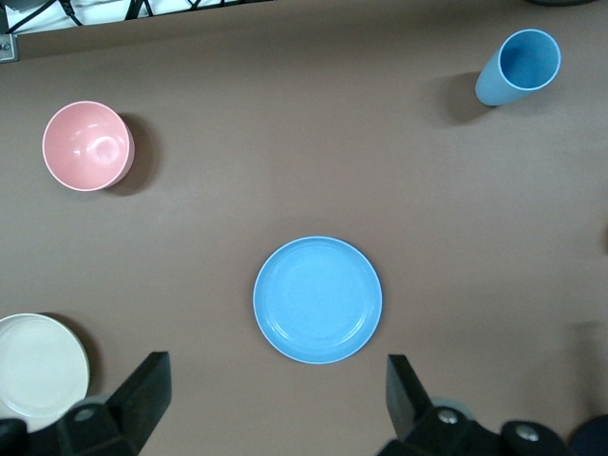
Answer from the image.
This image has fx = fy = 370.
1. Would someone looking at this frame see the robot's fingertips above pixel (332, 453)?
Yes.
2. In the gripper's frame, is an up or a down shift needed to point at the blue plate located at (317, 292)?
It's down.
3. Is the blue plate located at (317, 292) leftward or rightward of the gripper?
right
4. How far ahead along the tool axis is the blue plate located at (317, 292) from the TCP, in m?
I'd say 0.413 meters.
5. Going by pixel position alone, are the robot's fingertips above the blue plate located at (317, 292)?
No.
